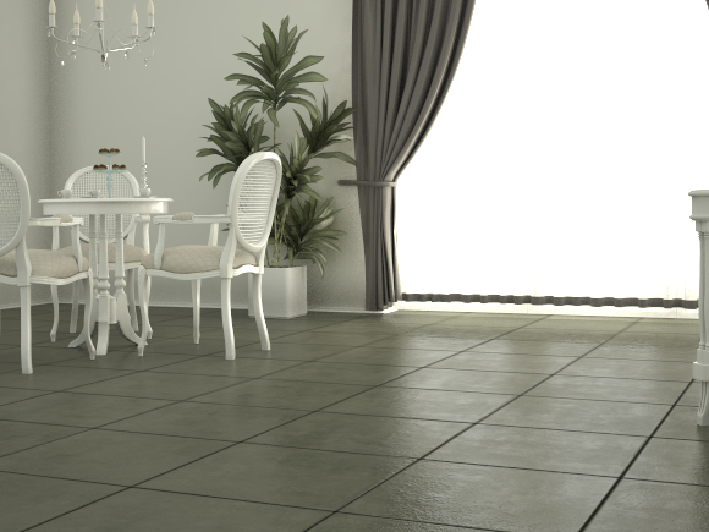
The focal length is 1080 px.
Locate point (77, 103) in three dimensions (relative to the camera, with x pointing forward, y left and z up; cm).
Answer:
(884, 231, 136)

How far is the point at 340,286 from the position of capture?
26.2 ft

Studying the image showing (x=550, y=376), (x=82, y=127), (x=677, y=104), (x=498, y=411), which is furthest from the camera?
(x=82, y=127)

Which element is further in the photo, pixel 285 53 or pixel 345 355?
pixel 285 53

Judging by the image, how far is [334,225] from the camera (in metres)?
7.99

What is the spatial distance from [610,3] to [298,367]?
3.51 metres

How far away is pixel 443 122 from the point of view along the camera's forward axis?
7565mm

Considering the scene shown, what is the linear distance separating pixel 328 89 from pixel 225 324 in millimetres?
2968

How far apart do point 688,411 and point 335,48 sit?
4625 mm

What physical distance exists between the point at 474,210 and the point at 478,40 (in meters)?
1.18

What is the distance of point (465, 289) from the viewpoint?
24.7ft

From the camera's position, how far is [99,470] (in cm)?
316

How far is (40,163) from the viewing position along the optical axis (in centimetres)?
888

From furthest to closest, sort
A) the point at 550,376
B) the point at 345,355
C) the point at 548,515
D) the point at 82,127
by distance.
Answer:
1. the point at 82,127
2. the point at 345,355
3. the point at 550,376
4. the point at 548,515

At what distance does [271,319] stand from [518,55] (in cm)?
246

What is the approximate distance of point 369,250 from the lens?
25.1ft

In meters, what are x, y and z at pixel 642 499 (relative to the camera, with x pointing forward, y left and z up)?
(2.84, -0.73, -0.59)

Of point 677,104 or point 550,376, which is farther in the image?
point 677,104

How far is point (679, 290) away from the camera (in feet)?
23.2

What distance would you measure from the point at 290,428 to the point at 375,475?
0.71 m

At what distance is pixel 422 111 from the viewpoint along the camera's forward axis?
735 centimetres

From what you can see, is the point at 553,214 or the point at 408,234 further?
the point at 408,234

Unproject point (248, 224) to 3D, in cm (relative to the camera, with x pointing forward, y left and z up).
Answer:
(559, 55, 22)
